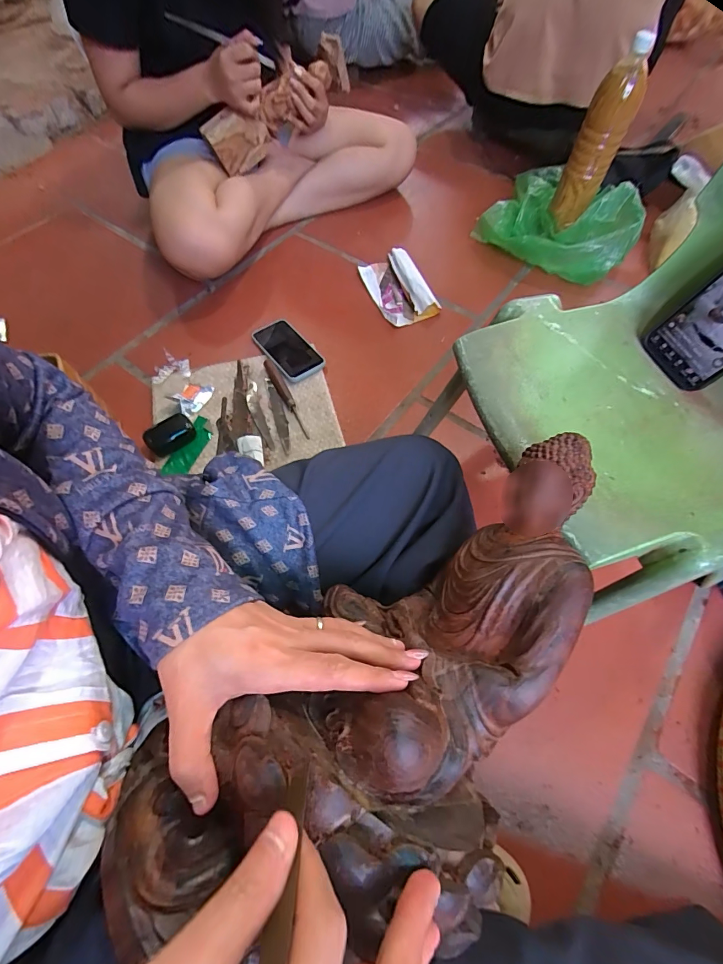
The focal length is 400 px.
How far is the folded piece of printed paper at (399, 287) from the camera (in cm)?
83.0
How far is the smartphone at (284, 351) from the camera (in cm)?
76.1
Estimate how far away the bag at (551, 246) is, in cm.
86.3
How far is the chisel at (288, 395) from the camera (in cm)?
71.1
